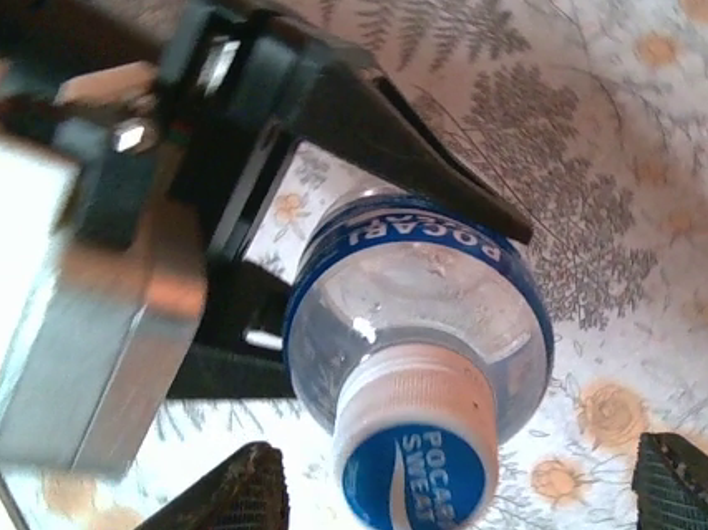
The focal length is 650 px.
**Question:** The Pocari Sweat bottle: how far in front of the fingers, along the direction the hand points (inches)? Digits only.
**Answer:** 1.6

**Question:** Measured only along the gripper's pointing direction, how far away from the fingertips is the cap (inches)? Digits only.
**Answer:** 0.4

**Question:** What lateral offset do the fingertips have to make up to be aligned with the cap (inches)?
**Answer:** left by 0.3

